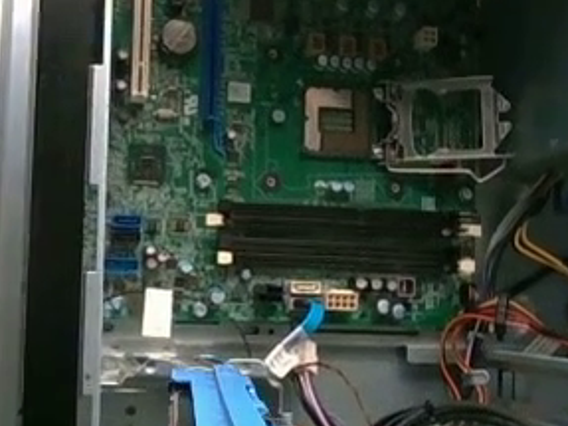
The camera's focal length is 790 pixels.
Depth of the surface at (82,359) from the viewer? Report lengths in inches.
10.6
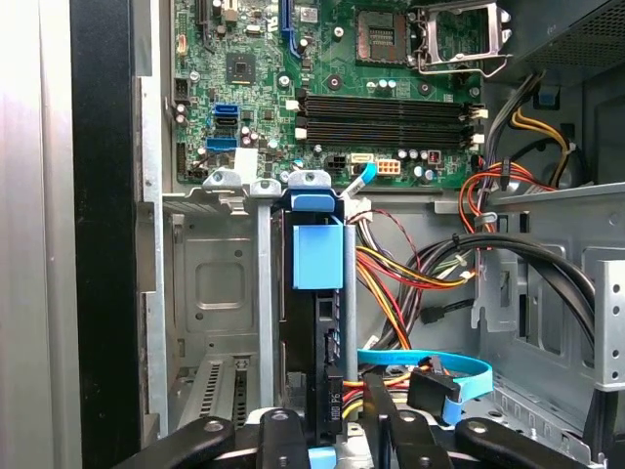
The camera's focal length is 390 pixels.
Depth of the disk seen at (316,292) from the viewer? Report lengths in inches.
6.3
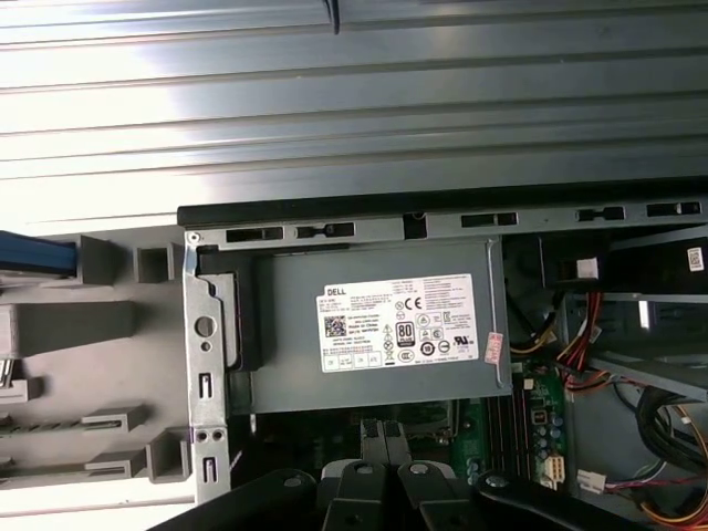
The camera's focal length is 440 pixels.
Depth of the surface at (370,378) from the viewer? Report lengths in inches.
8.4
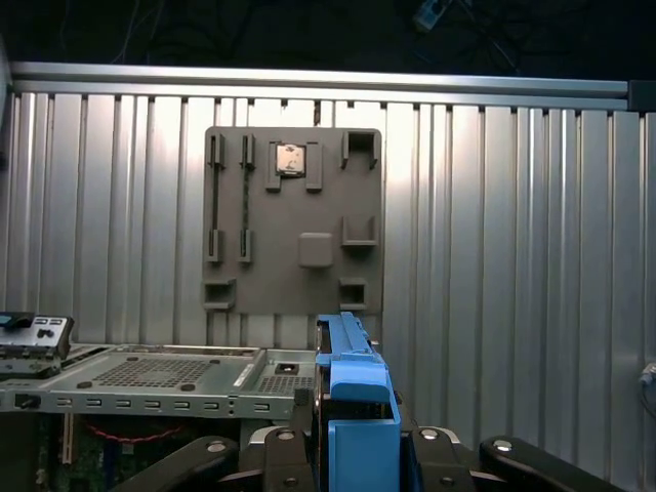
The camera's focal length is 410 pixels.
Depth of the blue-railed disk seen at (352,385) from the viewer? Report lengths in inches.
4.6
